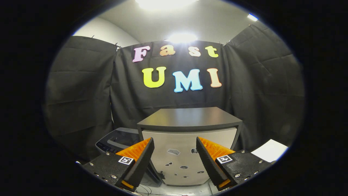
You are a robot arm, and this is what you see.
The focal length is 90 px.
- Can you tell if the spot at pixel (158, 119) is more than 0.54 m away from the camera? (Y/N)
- N
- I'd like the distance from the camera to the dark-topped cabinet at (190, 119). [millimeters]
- Somewhere near 334 mm.
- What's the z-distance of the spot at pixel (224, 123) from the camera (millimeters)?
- The depth is 258 mm.
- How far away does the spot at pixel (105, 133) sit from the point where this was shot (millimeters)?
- The depth is 798 mm.
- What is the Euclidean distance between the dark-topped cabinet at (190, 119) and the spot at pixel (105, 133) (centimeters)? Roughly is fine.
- It comes to 114 cm.
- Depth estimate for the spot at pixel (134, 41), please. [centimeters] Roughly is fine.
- About 180 cm from the camera.
